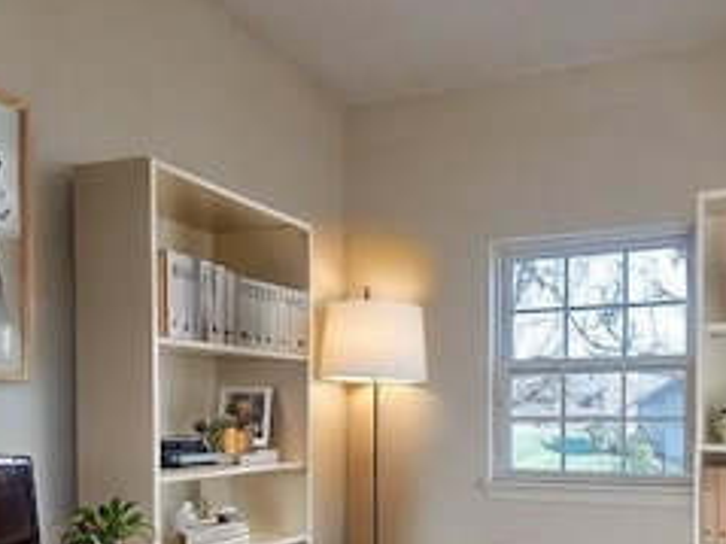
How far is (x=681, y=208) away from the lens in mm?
2571

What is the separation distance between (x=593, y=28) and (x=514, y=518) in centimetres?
173

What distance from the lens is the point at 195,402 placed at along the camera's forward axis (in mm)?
2494

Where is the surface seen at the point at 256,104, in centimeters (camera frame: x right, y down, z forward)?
(-33, -54, 290)

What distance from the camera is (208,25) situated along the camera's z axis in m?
2.73

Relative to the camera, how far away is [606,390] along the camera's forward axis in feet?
8.71

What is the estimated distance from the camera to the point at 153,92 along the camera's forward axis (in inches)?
98.2

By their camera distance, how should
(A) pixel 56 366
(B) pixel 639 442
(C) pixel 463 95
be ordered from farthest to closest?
(C) pixel 463 95 > (B) pixel 639 442 > (A) pixel 56 366

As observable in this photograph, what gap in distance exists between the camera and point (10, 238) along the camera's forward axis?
79.9 inches

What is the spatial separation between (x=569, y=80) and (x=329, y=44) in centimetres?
87

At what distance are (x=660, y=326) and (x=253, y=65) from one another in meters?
1.70

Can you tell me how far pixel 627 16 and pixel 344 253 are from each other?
4.58 ft

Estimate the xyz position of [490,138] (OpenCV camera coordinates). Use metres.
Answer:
(0.52, -0.49, 3.00)

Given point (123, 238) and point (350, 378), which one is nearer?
point (123, 238)

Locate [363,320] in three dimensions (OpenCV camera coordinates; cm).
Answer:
(2, 19, 274)

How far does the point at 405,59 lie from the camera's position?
2.97 meters

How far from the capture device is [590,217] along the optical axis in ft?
8.97

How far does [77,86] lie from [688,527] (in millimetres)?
2260

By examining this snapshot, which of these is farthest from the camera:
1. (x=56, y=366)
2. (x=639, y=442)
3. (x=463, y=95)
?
(x=463, y=95)

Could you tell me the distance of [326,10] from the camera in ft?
8.95

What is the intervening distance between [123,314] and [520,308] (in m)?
1.47

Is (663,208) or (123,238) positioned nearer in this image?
(123,238)
